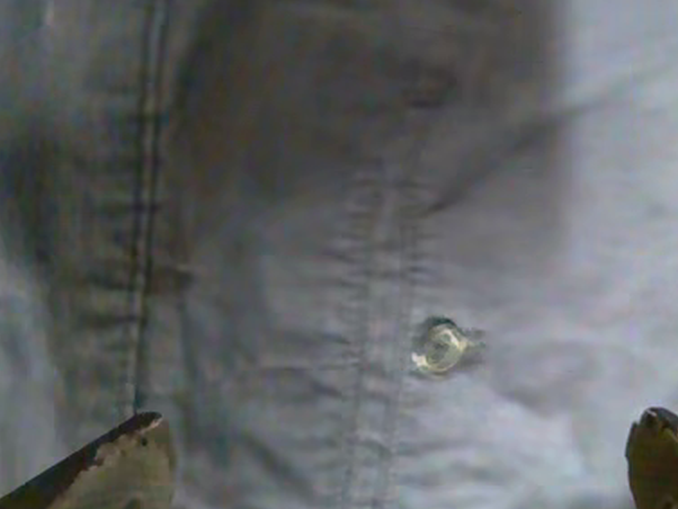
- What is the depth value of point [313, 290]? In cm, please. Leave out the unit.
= 17
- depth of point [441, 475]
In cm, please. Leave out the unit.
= 20
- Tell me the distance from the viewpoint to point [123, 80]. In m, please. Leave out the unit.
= 0.14
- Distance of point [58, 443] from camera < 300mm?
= Yes.
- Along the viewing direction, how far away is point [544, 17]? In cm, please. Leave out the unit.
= 18
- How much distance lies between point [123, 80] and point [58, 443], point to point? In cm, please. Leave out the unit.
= 9
